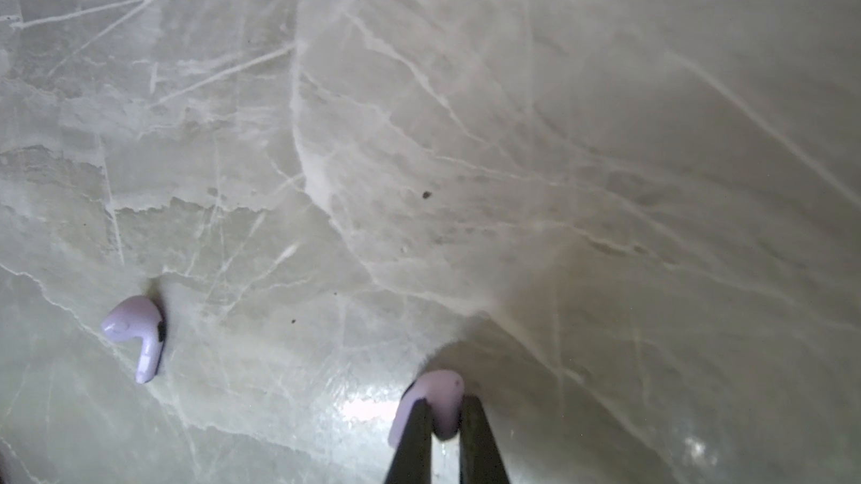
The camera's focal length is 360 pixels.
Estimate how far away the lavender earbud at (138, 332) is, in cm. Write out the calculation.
Real span ≈ 2.6 cm
Edges: (119, 304), (158, 362)
Span in the image = √((158 - 119)² + (362 - 304)²) = 70 px
Distance = focal length · real span / span in the image = 360 · 2.6 / 70 = 13.4 cm
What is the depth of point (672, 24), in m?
0.088
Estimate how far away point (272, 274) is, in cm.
12.6
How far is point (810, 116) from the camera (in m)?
0.080
